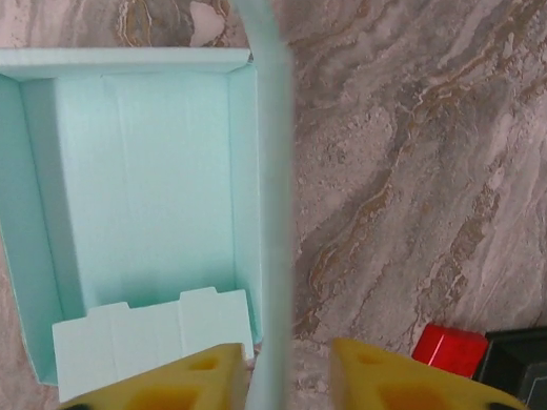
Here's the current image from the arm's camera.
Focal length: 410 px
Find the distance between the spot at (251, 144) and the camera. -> 21 centimetres.
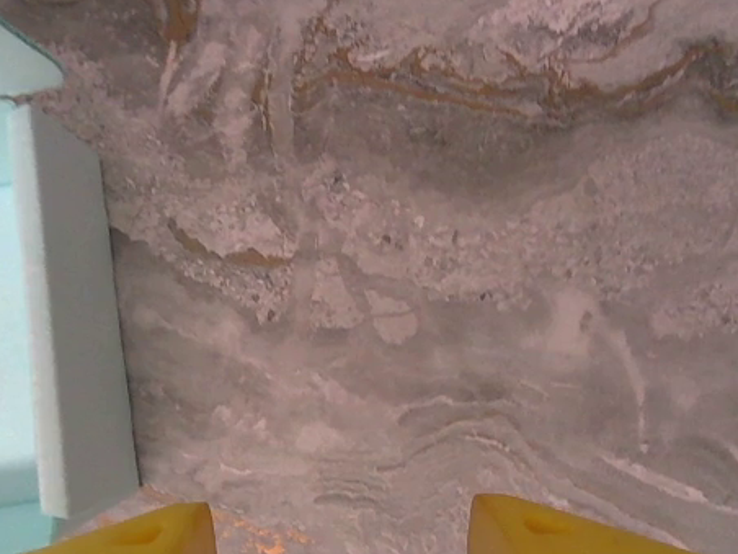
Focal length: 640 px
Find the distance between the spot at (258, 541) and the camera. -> 17 centimetres.
